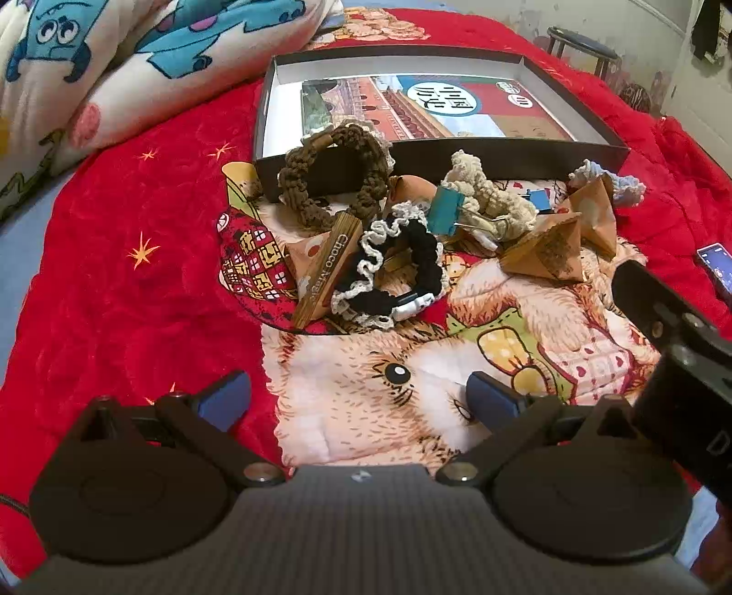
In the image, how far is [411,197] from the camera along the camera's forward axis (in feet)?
0.60

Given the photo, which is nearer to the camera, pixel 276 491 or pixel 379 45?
pixel 276 491

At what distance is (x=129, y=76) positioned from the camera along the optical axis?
0.877 ft

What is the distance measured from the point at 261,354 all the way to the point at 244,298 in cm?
3.7

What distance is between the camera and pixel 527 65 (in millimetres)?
335

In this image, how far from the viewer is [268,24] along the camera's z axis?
30.8cm

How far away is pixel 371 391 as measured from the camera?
0.508ft

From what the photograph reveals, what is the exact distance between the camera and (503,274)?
0.654 feet

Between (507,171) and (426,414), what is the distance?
7.62 inches

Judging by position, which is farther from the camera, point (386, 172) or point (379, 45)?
point (379, 45)

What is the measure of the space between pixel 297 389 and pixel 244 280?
0.08 metres

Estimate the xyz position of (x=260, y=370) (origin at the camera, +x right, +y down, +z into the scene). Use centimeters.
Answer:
(-5.1, 4.0, 16.5)

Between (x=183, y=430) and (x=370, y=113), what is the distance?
11.94 inches

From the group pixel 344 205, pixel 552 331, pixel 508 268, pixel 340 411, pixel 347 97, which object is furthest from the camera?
pixel 347 97

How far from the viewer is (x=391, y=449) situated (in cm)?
14.0

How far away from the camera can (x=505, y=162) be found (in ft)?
0.75

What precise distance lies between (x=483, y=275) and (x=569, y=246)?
57 mm

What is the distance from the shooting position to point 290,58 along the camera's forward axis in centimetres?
32.1

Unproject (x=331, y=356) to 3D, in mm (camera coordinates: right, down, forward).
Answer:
(-15, 33, 166)

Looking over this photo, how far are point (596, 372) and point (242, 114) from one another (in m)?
0.38

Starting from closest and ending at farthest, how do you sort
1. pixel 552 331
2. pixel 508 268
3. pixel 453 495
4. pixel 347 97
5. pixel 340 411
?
pixel 453 495 < pixel 340 411 < pixel 552 331 < pixel 508 268 < pixel 347 97

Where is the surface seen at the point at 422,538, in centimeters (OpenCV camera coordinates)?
(1.0, 3.9, 4.3)

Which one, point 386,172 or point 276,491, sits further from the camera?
point 386,172
